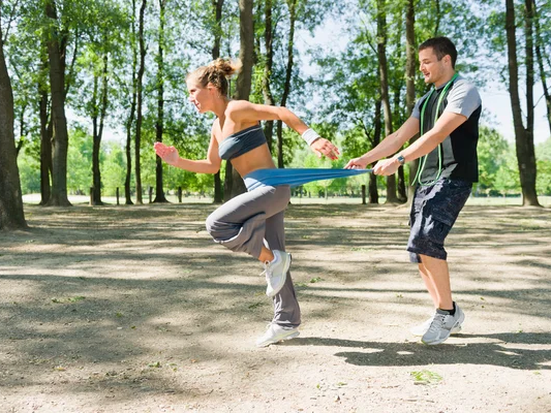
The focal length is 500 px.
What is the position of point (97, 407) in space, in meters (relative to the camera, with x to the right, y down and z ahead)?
(-0.96, 1.08, 2.73)

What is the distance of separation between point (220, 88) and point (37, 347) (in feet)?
7.91

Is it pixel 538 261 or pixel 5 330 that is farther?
pixel 538 261

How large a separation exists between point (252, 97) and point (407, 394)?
2665cm

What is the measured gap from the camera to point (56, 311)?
4882 millimetres

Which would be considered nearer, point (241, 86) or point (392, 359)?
point (392, 359)

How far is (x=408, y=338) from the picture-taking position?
156 inches

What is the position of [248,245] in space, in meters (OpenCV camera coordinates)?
(-0.19, 0.28, 3.65)

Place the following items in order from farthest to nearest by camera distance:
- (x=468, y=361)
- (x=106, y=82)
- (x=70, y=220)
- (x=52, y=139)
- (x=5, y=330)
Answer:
(x=106, y=82)
(x=52, y=139)
(x=70, y=220)
(x=5, y=330)
(x=468, y=361)

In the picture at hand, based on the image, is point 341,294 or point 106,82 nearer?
point 341,294

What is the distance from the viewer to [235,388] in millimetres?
2976

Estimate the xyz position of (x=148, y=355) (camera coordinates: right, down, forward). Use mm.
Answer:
(-912, 1072, 3628)

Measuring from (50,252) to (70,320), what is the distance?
4736mm

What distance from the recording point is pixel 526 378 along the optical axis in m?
3.08

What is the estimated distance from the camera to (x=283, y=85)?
32.5m

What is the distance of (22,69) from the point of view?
1099 inches

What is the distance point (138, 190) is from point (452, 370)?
102ft

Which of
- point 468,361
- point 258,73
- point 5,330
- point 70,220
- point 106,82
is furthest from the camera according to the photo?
point 106,82

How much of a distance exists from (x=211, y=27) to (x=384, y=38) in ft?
31.4

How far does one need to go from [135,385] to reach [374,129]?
112 feet

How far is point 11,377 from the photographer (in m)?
3.18

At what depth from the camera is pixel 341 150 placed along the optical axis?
133 feet

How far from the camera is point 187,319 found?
4637mm
